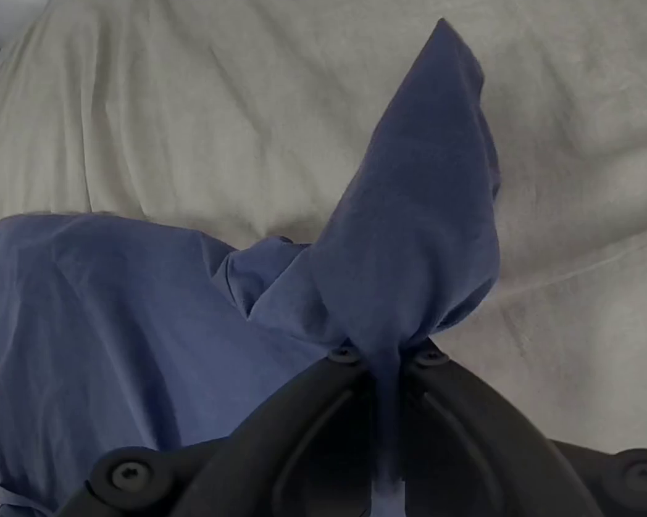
Q1. Estimate the camera's range to pixel x=610, y=318. A rough figure will do.
A1. Approx. 13 centimetres

Q2. Looking at this photo, is pixel x=489, y=89 or pixel x=200, y=63 farther from where the picture was taken?
A2. Pixel x=200, y=63

Q3. For pixel x=241, y=32 and pixel x=425, y=321, which is farther from the camera?
A3. Pixel x=241, y=32

Q4. So how far away from us is pixel x=435, y=242 in this picture? A rough figure will do.
A4. Approx. 11 centimetres

Q5. I want to know how far pixel x=474, y=16 is from the camera. A rough figure will do.
A5. Approx. 17 centimetres

